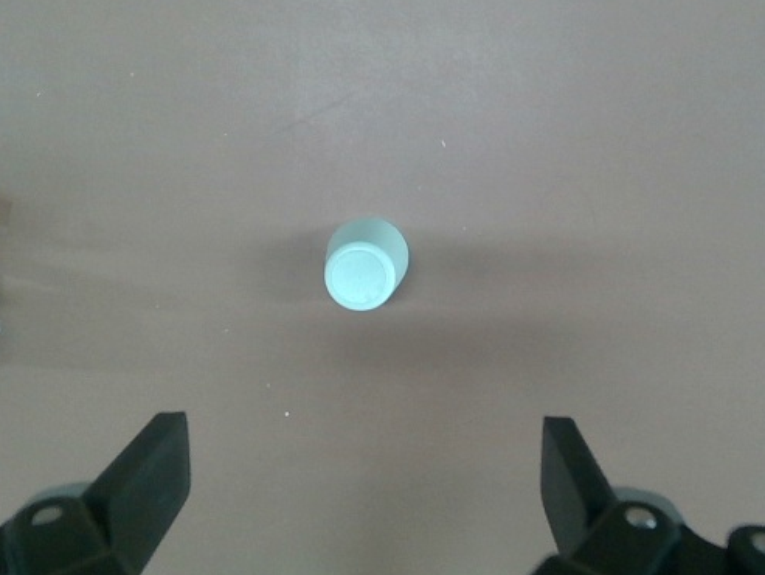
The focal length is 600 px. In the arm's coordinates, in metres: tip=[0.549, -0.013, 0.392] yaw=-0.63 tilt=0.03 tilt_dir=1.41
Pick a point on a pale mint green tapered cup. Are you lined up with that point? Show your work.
Pale mint green tapered cup: pixel (368, 249)
Going straight down, the gripper lands at: (401, 240)
Error right in the image ~ -0.024 m
Error up in the image ~ 0.002 m
Image right, in the arm's axes = (cos(yaw), sin(yaw)) = (cos(-0.63), sin(-0.63)) = (0.808, -0.589)
Image up, in the arm's axes = (-sin(yaw), cos(yaw)) = (0.589, 0.808)
Move = error right * image right + error up * image up = -0.024 * (0.808, -0.589) + 0.002 * (0.589, 0.808) = (-0.018, 0.016) m
New position = tip + move = (0.549, -0.013) + (-0.018, 0.016) = (0.531, 0.003) m
Distance to move = sqrt((-0.018)**2 + 0.016**2) = 0.024 m
Lined up (within 0.02 m)? 0.024 >= 0.02, so no
